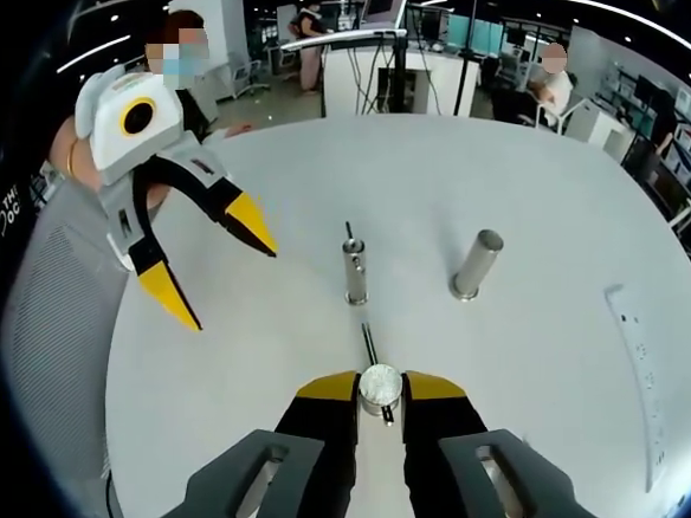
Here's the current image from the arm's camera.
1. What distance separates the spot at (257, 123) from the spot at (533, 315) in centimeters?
Straight line: 297.1 centimeters.
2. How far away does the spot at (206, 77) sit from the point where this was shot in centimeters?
I'd say 235.8 centimeters.
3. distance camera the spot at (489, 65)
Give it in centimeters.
The camera is 276.3 centimeters from the spot at (489, 65).
